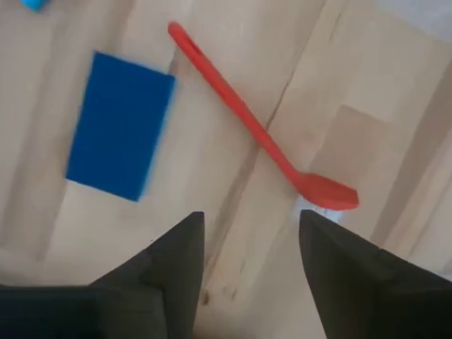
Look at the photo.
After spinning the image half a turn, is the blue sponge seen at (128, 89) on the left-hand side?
No.

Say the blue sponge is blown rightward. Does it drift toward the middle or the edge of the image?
The middle.

